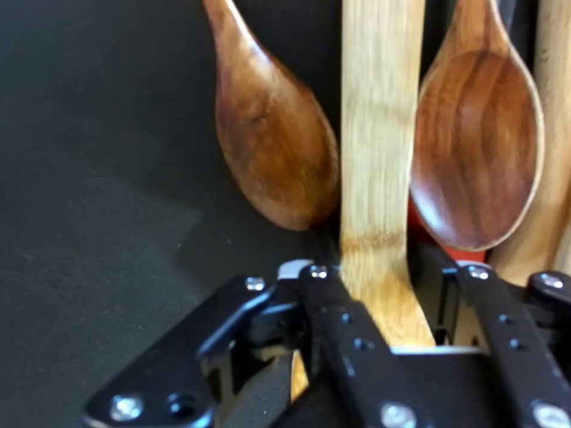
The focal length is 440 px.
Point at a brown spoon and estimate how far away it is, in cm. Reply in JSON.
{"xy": [276, 137], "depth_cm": 15.0}
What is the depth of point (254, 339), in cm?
11.6
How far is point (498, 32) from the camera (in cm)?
14.2
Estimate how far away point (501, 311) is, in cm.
10.1
